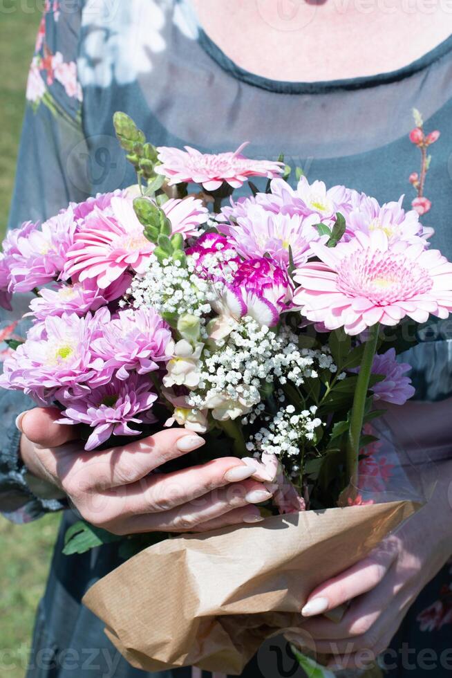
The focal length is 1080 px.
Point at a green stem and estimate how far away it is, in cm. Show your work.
Location: (361, 405)
Edge pixels: (351, 483), (373, 325)
Span in the image = sqrt((373 - 351)**2 + (483 - 325)**2) = 160 px
Actual span ~ 10.8 cm
Distance = focal length * actual span / span in the image = 1080 * 10.8 / 160 = 72.9 cm
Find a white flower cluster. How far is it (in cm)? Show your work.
Location: (251, 367)
Edge pixels: (190, 394), (318, 351)
Span in the image = sqrt((318 - 190)**2 + (394 - 351)**2) = 135 px
Actual span ~ 8.8 cm
Distance = focal length * actual span / span in the image = 1080 * 8.8 / 135 = 70.4 cm
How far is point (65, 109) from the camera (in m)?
1.029
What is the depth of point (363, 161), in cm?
93.1
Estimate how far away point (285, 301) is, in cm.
70.2
